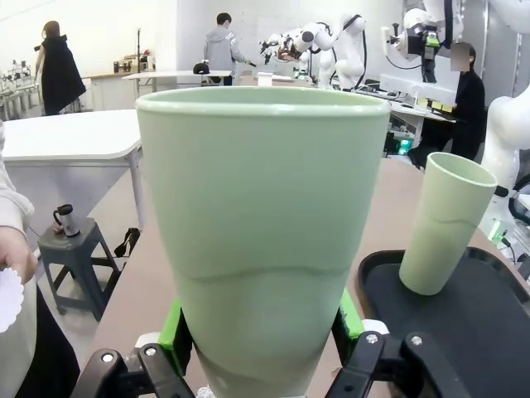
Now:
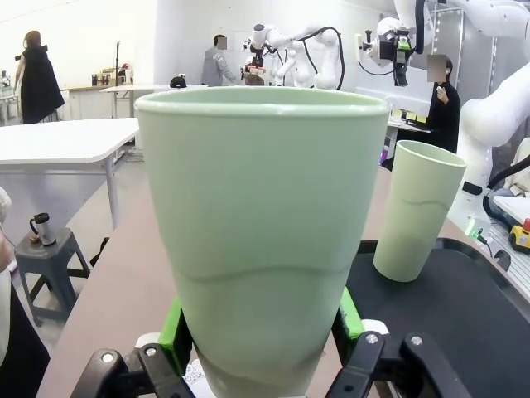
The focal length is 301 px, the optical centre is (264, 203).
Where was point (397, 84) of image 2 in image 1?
[425, 80]
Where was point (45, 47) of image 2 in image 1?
[64, 37]
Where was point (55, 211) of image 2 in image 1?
[79, 198]
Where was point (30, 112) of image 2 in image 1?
[51, 101]
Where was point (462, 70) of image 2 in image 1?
[487, 60]
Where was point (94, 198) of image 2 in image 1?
[118, 185]
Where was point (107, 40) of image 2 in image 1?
[127, 27]
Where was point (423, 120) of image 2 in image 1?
[449, 110]
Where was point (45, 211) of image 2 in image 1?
[69, 200]
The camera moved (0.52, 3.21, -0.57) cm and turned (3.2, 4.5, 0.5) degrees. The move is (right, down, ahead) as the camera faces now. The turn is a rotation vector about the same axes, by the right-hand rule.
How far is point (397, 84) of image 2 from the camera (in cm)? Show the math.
In image 1: (425, 80)
Lens distortion: too large to triangulate
Depth by eye ≈ 64.0 cm
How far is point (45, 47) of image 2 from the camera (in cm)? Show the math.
In image 1: (64, 37)
Lens distortion: too large to triangulate
Depth by eye ≈ 239.9 cm
